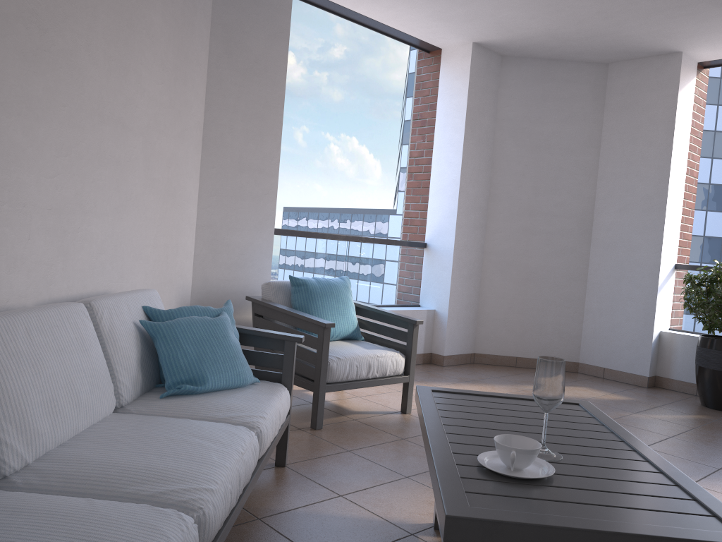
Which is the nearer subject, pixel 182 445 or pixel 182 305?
pixel 182 445

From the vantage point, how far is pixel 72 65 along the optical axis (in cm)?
225

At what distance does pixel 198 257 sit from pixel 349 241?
1.58 metres

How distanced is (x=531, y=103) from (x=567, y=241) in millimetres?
1336

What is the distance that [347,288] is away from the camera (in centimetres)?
408

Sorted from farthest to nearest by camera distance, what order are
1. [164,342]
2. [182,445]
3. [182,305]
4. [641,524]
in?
[182,305], [164,342], [182,445], [641,524]

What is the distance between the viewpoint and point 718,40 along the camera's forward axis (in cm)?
500

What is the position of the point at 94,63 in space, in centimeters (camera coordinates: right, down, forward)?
(-103, -80, 241)

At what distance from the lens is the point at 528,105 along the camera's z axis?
585 cm

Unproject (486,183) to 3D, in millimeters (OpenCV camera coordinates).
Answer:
(1170, -820, 5844)

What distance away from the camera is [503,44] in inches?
218

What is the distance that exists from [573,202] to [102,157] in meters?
4.51

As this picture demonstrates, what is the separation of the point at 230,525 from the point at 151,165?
1934 millimetres

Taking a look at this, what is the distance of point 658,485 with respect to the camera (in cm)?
165

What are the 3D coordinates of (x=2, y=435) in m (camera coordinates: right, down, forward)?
(-0.87, 0.40, 1.52)

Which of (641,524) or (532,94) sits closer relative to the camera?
(641,524)

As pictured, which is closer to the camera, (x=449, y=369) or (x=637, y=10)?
(x=637, y=10)

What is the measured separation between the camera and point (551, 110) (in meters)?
5.84

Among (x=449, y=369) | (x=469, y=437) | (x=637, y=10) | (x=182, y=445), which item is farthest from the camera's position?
(x=449, y=369)

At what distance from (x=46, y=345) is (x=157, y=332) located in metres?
0.63

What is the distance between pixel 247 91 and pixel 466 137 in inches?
89.7

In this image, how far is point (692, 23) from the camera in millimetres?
4710

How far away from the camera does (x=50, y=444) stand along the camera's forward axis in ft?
5.53
